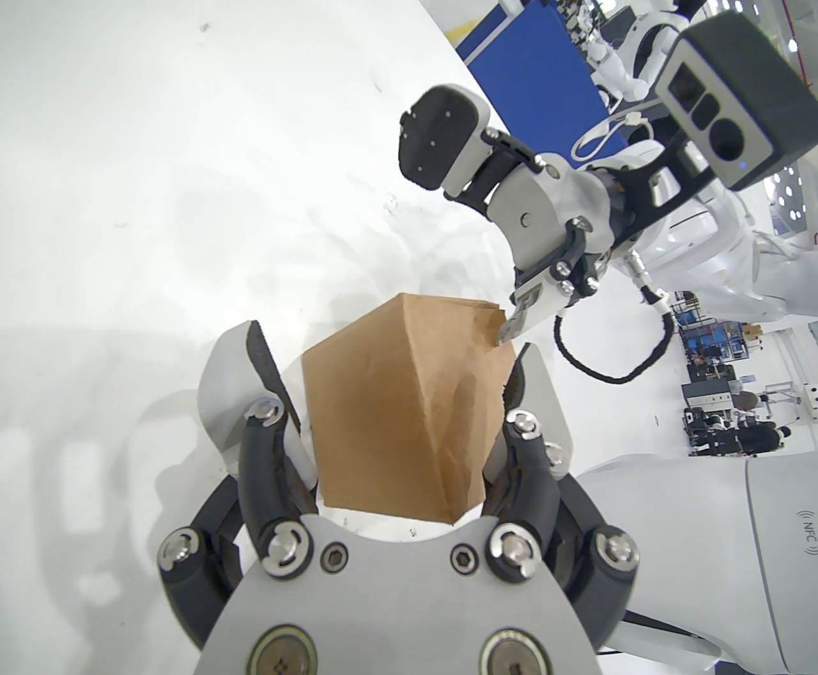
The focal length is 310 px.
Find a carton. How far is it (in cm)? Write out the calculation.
Location: (396, 435)
Opposite edges: (384, 514), (417, 295)
Span in the image = sqrt((417 - 384)^2 + (514 - 295)^2) = 221 px
True span: about 8.4 cm
Distance from the camera = focal length * true span / span in the image = 310 * 8.4 / 221 = 11.8 cm
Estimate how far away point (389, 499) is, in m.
0.115
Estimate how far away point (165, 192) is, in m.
0.141
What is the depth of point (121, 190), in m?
0.129
